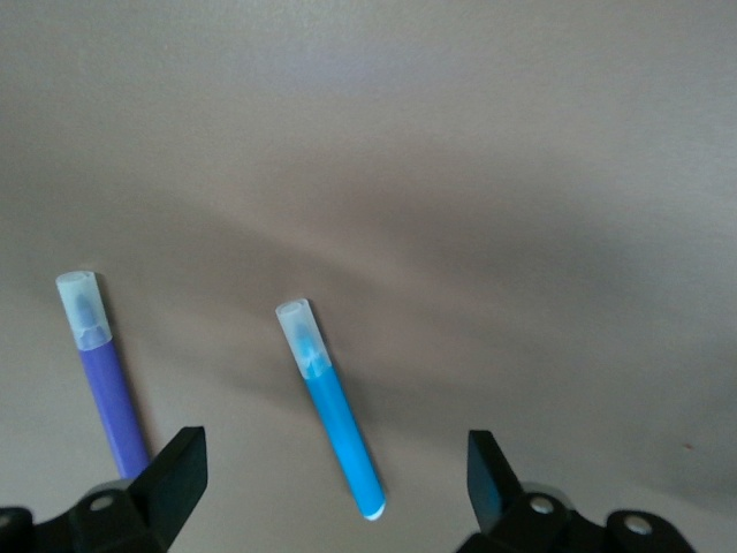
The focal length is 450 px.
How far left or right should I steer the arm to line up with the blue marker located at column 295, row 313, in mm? Left by 23 mm.
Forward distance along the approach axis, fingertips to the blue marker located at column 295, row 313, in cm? 4 cm.
